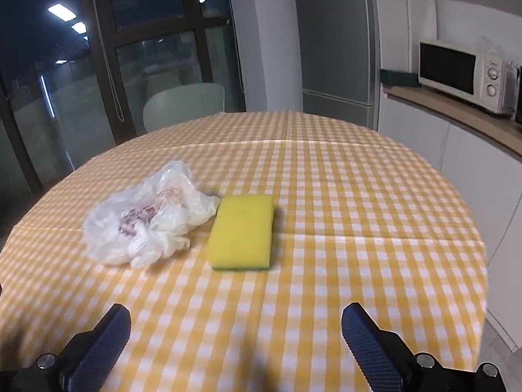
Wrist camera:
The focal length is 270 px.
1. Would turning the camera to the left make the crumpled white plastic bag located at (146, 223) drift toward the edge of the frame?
No
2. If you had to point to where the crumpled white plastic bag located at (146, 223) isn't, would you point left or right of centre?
Right
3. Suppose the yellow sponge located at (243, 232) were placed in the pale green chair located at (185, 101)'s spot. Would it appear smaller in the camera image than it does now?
Yes
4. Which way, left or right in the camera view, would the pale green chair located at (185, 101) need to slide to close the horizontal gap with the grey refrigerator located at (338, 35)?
Right
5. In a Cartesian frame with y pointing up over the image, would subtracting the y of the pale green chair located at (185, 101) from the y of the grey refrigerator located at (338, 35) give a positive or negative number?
Positive
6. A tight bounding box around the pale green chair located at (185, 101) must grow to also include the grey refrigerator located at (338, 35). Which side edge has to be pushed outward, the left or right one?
Right
